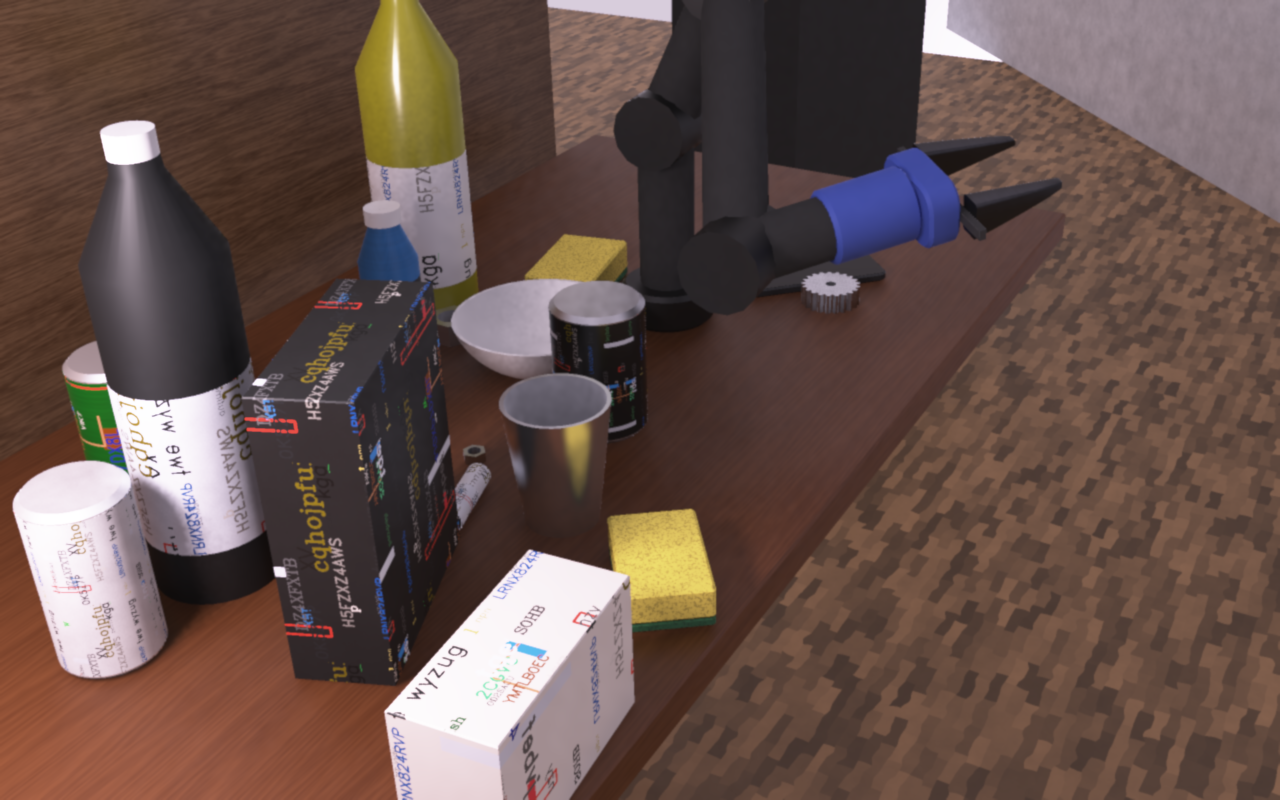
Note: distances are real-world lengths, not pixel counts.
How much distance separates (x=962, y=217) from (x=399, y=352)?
44.5 centimetres

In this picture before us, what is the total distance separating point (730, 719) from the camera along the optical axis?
2153mm

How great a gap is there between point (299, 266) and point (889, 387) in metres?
0.638

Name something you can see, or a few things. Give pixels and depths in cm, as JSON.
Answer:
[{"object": "box", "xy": [520, 689], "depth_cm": 68.5}, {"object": "cup", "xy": [558, 453], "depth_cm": 91.6}]

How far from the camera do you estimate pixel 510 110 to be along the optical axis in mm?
1675

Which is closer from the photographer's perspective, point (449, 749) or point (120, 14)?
point (449, 749)

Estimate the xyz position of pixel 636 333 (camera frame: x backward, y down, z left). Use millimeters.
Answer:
(-1036, -50, 3)

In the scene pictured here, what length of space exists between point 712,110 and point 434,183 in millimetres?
283

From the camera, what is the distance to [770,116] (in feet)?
9.939

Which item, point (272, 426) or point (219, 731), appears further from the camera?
point (219, 731)

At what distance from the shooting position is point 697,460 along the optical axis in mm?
1046

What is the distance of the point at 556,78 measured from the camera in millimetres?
5261

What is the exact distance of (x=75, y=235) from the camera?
116.6cm

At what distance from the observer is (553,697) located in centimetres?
69.9

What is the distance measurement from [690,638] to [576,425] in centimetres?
15.9

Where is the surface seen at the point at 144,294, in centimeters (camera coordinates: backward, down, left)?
(-79.4, -6.1, 28.8)

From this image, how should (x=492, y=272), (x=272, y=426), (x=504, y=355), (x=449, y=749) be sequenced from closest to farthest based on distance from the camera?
(x=449, y=749) → (x=272, y=426) → (x=504, y=355) → (x=492, y=272)

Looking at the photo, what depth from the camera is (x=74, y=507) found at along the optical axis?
78.8 centimetres
